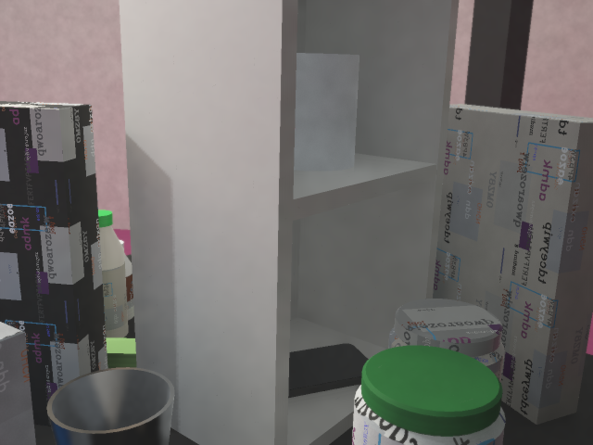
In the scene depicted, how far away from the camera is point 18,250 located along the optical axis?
0.497m

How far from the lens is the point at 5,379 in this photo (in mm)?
319

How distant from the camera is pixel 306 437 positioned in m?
0.506

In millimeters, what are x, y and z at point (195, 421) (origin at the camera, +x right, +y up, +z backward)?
(-87, -170, -515)

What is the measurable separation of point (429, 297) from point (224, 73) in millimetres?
337

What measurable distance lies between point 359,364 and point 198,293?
0.703 ft

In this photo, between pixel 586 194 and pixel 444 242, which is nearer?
pixel 586 194

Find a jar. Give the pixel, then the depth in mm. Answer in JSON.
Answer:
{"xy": [427, 400], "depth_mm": 323}

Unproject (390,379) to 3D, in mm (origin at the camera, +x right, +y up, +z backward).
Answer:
(54, -90, -343)

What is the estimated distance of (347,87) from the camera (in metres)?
0.524

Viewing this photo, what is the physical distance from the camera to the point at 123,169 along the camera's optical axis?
397.4 centimetres

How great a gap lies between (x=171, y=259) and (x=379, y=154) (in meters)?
0.252

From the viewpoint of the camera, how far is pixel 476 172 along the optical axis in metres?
0.599

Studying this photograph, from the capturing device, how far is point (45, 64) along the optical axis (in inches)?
152.15

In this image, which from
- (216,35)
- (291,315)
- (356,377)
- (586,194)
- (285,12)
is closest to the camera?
(285,12)

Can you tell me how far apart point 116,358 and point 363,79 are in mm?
380

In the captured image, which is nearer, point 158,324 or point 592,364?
point 158,324

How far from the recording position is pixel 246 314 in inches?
17.64
